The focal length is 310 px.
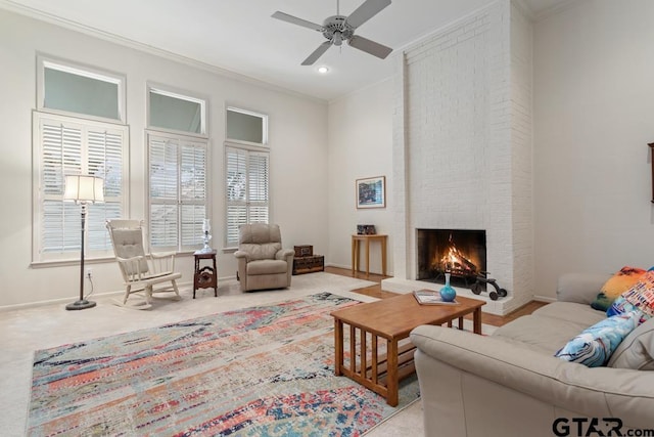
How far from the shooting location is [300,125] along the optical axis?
661cm

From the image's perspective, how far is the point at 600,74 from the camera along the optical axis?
3543 millimetres

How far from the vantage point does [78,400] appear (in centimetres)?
196

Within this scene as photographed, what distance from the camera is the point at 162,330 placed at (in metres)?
3.12

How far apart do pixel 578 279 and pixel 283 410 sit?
2426 mm

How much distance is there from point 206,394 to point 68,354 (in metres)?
1.50

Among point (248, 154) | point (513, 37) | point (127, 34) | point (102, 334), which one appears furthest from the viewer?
point (248, 154)

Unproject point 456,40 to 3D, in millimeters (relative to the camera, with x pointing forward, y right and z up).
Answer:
(4145, 1728, 2377)

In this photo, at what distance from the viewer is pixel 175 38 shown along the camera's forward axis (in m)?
4.45

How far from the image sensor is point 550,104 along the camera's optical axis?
3.89m

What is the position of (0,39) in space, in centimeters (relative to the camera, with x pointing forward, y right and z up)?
(373, -393, 215)

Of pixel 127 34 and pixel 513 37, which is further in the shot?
pixel 127 34

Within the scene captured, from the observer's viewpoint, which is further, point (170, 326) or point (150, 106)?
point (150, 106)

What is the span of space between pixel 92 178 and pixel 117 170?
25.1 inches

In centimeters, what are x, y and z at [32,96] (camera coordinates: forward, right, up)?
(392, -373, 154)

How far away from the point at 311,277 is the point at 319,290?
988 millimetres

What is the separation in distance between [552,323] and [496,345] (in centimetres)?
117

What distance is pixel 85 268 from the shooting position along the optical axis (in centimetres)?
425

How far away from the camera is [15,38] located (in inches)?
151

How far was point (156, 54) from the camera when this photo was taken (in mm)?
4801

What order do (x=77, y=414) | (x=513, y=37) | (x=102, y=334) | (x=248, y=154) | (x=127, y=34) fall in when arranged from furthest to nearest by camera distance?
(x=248, y=154), (x=127, y=34), (x=513, y=37), (x=102, y=334), (x=77, y=414)

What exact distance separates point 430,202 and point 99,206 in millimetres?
4723

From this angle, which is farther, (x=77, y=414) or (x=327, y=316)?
(x=327, y=316)
